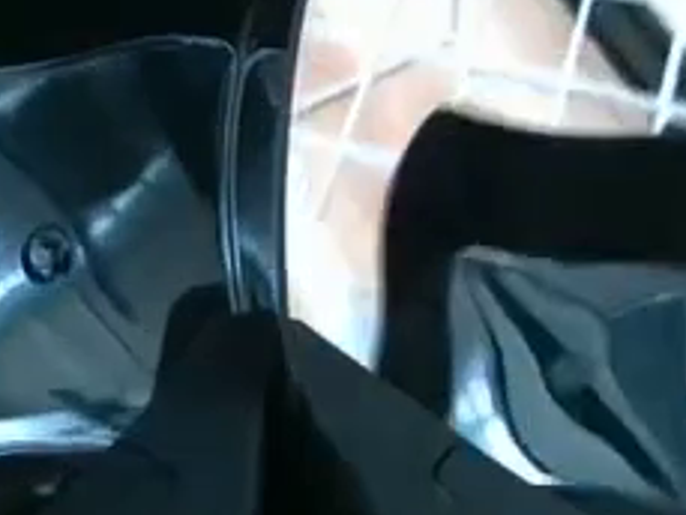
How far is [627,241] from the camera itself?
22.9 centimetres

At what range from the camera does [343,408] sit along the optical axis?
0.268ft

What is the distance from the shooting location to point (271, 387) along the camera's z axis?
0.09 m

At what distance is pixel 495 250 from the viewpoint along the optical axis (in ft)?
0.77

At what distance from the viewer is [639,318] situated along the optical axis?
223 mm

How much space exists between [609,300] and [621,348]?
0.45 inches

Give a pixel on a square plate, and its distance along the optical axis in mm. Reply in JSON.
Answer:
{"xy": [618, 351], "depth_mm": 220}

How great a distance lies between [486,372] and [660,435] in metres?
0.04

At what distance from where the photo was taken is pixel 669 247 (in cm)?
22.7

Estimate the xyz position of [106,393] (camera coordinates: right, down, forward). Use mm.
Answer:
(-33, 19, 132)

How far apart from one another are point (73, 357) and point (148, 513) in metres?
0.07

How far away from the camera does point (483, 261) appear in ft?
0.76

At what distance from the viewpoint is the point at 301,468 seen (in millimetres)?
85

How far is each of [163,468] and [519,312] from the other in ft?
0.54

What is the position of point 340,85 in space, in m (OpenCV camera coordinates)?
(-0.003, -0.083, 0.469)
